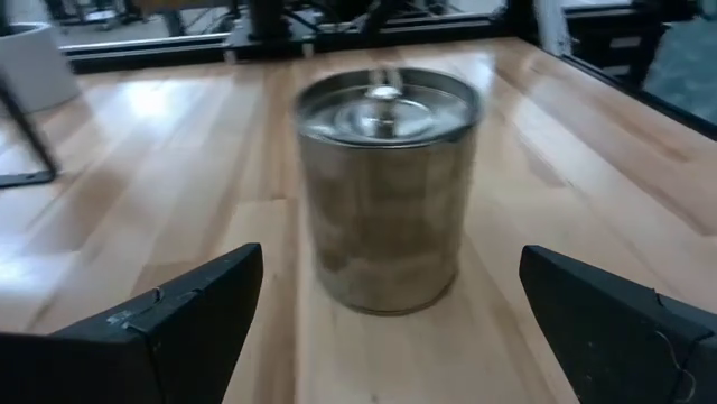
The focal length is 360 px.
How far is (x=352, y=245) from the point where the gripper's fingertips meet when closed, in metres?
0.04

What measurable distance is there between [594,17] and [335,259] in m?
0.59

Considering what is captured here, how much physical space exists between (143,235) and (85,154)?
0.492 feet

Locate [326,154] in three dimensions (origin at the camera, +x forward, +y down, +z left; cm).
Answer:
(12.6, -1.8, 1.2)

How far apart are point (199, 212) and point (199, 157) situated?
7.6 cm

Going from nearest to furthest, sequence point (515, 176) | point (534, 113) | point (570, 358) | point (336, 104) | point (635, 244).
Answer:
point (570, 358), point (336, 104), point (635, 244), point (515, 176), point (534, 113)

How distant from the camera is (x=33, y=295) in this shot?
18.9cm

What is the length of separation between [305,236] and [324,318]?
59mm

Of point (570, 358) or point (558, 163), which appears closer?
point (570, 358)

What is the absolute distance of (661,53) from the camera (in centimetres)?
56.0

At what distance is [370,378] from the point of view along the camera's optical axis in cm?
14.7

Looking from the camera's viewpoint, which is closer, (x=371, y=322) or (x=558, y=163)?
(x=371, y=322)

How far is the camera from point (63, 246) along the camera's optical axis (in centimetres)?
21.9

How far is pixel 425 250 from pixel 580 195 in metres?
0.14

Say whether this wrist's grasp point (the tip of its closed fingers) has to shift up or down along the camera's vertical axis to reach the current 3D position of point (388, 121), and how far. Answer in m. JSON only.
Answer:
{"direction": "up", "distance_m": 0.049}

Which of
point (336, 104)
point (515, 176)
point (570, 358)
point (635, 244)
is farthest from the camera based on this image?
point (515, 176)

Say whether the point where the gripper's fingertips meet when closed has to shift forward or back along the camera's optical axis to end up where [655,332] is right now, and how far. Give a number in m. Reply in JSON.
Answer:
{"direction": "back", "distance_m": 0.046}

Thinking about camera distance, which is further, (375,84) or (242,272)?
(375,84)

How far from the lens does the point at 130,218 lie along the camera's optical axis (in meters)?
0.24

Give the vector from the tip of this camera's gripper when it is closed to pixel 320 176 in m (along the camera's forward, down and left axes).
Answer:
(0.026, -0.030, 0.025)

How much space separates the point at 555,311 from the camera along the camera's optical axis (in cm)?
9.1

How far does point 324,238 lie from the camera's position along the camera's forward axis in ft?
0.52

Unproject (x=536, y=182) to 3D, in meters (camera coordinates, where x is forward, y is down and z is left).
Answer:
(0.247, -0.016, -0.120)

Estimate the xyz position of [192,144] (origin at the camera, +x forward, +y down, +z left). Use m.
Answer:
(0.316, -0.053, 0.147)

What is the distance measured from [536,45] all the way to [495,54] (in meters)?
0.07

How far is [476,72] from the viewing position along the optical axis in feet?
1.39

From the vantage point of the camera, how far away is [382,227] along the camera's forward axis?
140mm
